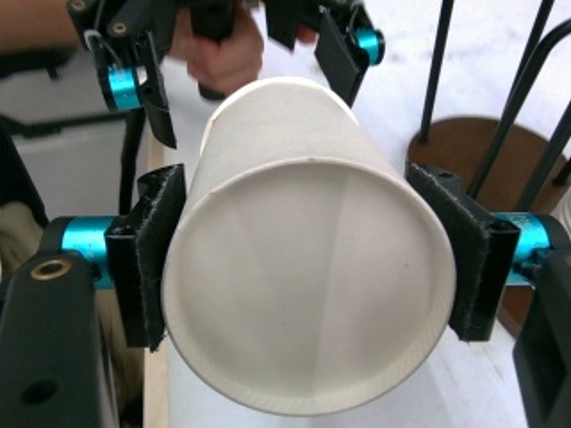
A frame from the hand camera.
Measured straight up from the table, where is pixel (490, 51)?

0.0 cm.

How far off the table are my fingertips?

11.6 cm.

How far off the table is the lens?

20.5 cm.

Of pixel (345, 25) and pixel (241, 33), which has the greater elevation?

Pixel (345, 25).

